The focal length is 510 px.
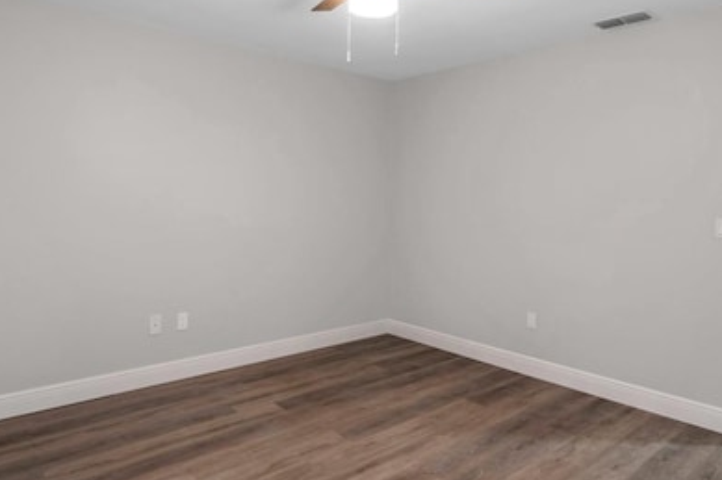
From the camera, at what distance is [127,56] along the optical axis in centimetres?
352

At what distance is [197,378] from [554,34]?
365 centimetres

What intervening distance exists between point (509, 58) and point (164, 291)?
3272mm

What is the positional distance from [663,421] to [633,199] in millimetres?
1410

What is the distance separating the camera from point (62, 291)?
342 cm

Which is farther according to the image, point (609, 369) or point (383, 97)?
point (383, 97)

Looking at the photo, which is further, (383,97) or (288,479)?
(383,97)

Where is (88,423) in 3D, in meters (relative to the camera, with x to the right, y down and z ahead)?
(-1.63, 1.08, 3.23)

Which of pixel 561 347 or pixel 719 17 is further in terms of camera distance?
pixel 561 347

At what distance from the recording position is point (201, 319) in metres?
4.05

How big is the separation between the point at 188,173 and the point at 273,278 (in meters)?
1.15

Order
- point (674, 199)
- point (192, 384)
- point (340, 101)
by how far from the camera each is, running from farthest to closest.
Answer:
point (340, 101), point (192, 384), point (674, 199)

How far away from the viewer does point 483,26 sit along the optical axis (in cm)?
338

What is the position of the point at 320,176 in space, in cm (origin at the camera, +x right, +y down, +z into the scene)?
(-37, -60, 468)

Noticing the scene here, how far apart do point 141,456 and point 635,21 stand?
3.94 meters

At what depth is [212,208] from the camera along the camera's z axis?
4.05 meters

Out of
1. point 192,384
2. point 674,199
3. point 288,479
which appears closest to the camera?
point 288,479

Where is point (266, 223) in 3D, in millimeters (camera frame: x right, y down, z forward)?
(-799, -160, 4360)

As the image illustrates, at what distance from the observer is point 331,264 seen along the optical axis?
4819 millimetres

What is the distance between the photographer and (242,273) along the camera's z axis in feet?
13.9

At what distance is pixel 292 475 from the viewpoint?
265cm

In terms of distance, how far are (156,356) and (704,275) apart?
3.73 metres

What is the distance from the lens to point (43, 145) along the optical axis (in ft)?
10.7
